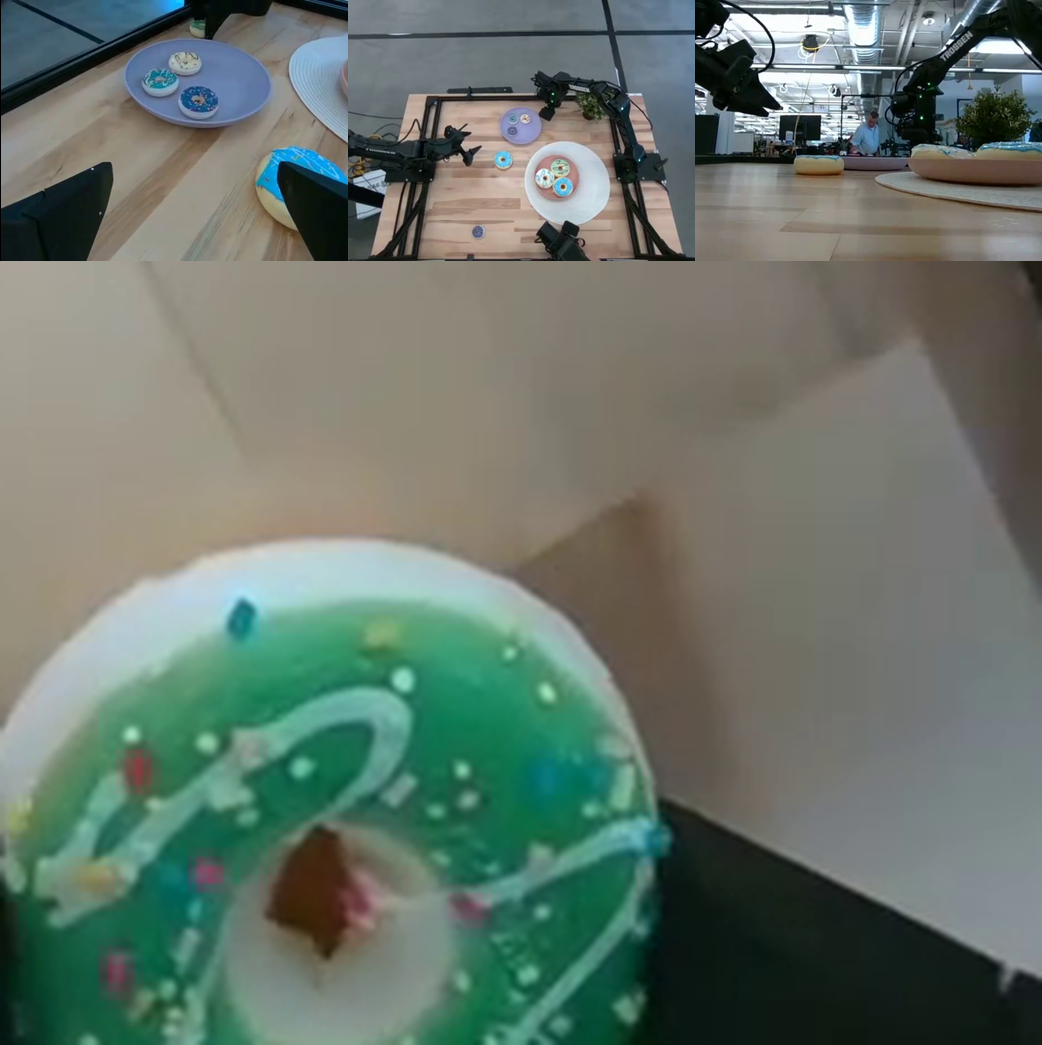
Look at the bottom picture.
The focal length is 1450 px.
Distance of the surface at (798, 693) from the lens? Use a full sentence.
In camera coordinates, the surface at (798, 693) has a depth of 0.119 metres.
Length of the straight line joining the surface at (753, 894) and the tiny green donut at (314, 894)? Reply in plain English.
Straight-line distance, the surface at (753, 894) to the tiny green donut at (314, 894): 0.029 metres.
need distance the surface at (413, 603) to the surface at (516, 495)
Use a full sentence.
distance from the surface at (413, 603) to the surface at (516, 495) is roughly 0.018 metres
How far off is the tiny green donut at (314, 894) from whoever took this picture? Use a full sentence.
In this image, the depth of the tiny green donut at (314, 894) is roughly 0.100 metres.
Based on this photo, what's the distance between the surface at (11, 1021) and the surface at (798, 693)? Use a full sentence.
Going straight from the surface at (11, 1021) to the surface at (798, 693) covers 0.064 metres.
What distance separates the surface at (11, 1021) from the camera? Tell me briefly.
The depth at the surface at (11, 1021) is 0.090 metres.
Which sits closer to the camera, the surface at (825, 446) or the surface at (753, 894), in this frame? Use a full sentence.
The nearer to the camera, of the surface at (825, 446) and the surface at (753, 894), is the surface at (753, 894).
